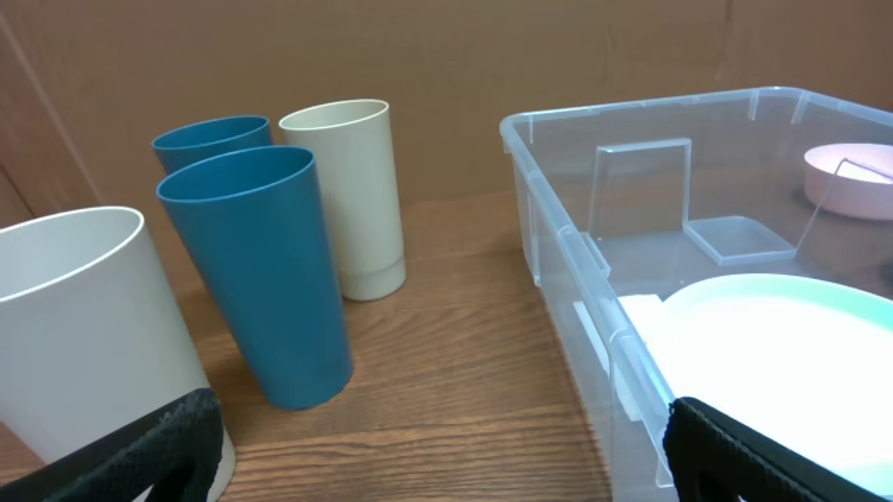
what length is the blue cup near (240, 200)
About 179 millimeters.

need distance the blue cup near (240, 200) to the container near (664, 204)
About 403 millimeters.

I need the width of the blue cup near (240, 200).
About 74 millimeters.

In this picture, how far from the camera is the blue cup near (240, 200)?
About 231 millimeters.

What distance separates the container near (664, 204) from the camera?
About 464 millimeters.

